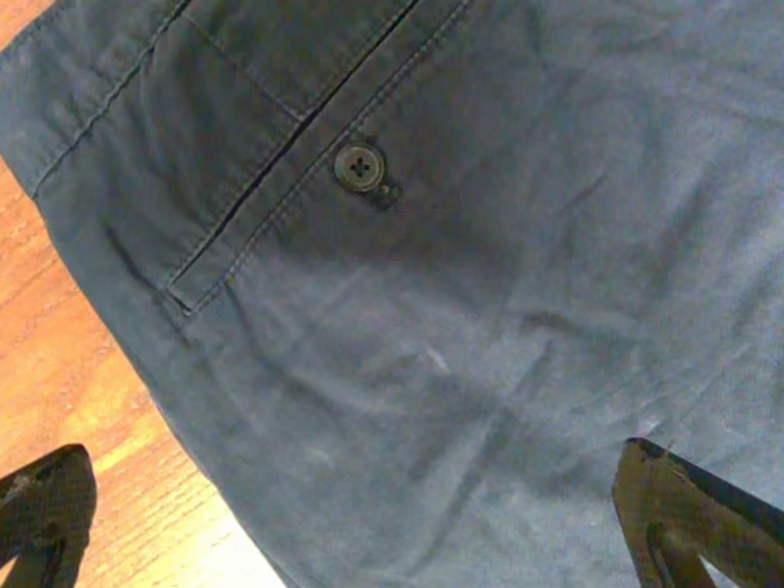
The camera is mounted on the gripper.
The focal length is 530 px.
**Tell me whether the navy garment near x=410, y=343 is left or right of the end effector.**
right

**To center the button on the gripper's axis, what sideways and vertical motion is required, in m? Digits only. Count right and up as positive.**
0.003, 0.038

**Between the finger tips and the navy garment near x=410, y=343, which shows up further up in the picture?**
the navy garment near x=410, y=343

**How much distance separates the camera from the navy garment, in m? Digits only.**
0.166

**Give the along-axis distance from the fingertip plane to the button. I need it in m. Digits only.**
0.094

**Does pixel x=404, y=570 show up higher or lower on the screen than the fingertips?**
lower

